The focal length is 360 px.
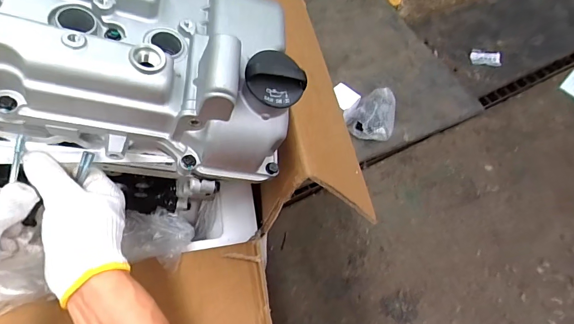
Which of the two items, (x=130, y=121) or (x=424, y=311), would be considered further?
(x=424, y=311)

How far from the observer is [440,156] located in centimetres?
96.5

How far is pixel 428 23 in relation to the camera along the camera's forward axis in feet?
4.065

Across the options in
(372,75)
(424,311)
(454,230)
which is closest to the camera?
(424,311)

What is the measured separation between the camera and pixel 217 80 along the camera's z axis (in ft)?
0.927

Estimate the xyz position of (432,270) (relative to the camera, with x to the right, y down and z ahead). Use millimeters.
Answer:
(334, 249, 819)

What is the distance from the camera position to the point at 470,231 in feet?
2.846

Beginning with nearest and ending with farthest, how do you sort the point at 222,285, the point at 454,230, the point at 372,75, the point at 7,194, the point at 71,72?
1. the point at 71,72
2. the point at 7,194
3. the point at 222,285
4. the point at 454,230
5. the point at 372,75

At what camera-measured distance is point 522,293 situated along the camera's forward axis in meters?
0.772

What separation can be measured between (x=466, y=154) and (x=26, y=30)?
98.0cm

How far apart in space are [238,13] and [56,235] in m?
0.275

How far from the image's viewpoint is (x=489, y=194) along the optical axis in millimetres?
925

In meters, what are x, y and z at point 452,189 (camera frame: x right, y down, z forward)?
(0.424, 0.070, 0.914)

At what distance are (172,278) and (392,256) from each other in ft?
1.698

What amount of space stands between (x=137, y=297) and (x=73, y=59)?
213mm

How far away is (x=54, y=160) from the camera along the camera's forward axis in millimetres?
366

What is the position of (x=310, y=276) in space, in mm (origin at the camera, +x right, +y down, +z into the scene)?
(51, 247, 769)

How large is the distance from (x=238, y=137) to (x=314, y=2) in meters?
0.979

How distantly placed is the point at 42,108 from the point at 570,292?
1.013 metres

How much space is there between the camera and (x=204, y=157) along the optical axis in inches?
13.16

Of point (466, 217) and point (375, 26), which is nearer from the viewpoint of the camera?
point (466, 217)

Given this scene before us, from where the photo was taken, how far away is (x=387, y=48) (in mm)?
1119

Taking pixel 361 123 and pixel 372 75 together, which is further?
pixel 372 75
